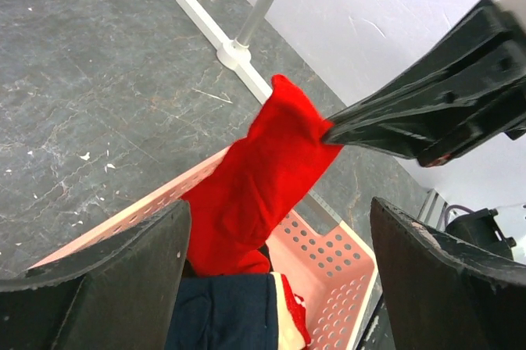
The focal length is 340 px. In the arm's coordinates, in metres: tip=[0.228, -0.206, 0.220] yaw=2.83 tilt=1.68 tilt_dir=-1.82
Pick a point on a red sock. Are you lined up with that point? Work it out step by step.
Red sock: pixel (277, 162)
Spot straight below the gripper: (143, 348)
Offset right in the image ~ 0.018 m
Offset up in the image ~ 0.068 m
Image right, in the arm's axes = (cos(yaw), sin(yaw)) = (cos(2.83), sin(2.83)) = (-0.952, 0.307)
Image up, in the arm's axes = (-sin(yaw), cos(yaw)) = (-0.307, -0.952)
Move = offset right * image right + offset up * image up = 0.018 * (-0.952, 0.307) + 0.068 * (-0.307, -0.952) = (-0.038, -0.059) m
Target = tip + move = (0.228, -0.206) + (-0.038, -0.059) = (0.190, -0.265) m
Distance to move = sqrt((-0.038)**2 + (-0.059)**2) = 0.070 m
Lined up (within 0.02 m)? 0.070 >= 0.02, so no
